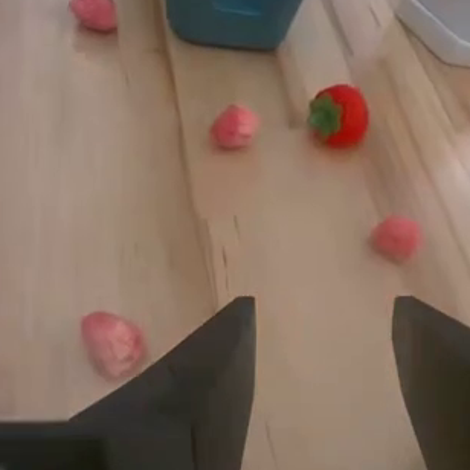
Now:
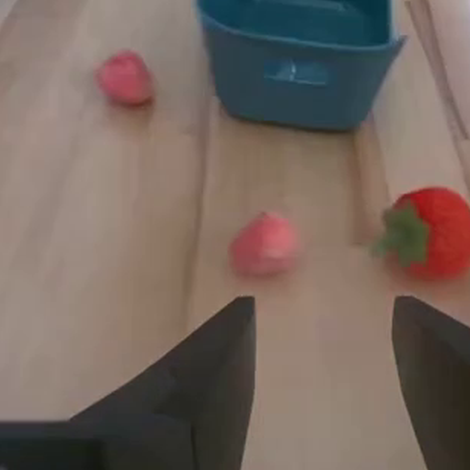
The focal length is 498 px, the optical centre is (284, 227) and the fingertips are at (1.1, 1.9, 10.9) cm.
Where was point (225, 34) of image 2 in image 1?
out of view
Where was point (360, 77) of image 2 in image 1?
[281, 10]
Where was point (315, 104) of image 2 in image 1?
[249, 30]
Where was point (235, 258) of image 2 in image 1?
[215, 136]
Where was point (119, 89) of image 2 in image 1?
[94, 18]
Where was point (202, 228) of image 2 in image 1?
[182, 123]
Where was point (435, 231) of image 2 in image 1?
[345, 111]
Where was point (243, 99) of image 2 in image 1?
[193, 26]
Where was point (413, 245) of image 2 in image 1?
[331, 121]
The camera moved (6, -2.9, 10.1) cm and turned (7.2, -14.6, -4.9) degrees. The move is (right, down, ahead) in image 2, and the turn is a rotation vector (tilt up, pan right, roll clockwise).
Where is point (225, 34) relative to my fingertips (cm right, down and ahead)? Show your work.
In image 1: out of view, so can't triangulate
Depth by eye: about 22.2 cm
Right of the camera = (x - centre x) * depth / focal length = (225 - 284) * 22.2 / 498 = -2.6 cm
Down from the camera = (y - centre y) * depth / focal length = (34 - 227) * 22.2 / 498 = -8.6 cm
From the fingertips = (right, down, depth) - fingertips = (-2.6, -8.6, 22.2) - (1.1, 1.9, 10.9) = (-3.7, -10.5, 11.3) cm
If I closed now, would that point be between the fingertips? no
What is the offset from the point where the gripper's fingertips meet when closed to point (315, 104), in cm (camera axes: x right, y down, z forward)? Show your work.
In image 1: (249, 30)
Lens distortion: small
Without the rotation = (249, 30) rotated by (-7.2, 14.6, 4.9) degrees = (390, 100)
Disparity in x = 390 - 315 = 75 px
Pixels from centre = 390 - 284 = 106 px
Depth = (focal length * move right - pixels from centre * move ahead) / disparity = (498 * 6 - 106 * 10.1) / 75 = (2988 - 1070.6) / 75 = 1917.4 / 75 = 25.6 cm
Right of the camera = (x - centre x) * depth / focal length = (315 - 284) * 25.6 / 498 = 1.6 cm
Down from the camera = (y - centre y) * depth / focal length = (104 - 227) * 25.6 / 498 = -6.3 cm
From the fingertips = (right, down, depth) - fingertips = (1.6, -6.3, 25.6) - (1.1, 1.9, 10.9) = (0.5, -8.2, 14.7) cm
If I closed now, would that point be between the fingertips? no
